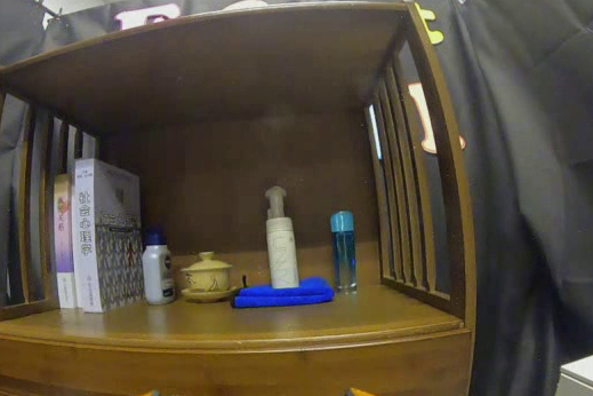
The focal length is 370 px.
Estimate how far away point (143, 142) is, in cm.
70.1
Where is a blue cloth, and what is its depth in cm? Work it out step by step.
Location: (313, 293)
Edges: (235, 298), (331, 288)
Size in the image = √((331 - 235)² + (298 - 288)²) = 97 px
True size ≈ 13.0 cm
Depth = focal length · true size / size in the image = 370 · 13.0 / 97 = 49.6 cm
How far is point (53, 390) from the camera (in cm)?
32.2
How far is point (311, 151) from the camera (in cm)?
66.7
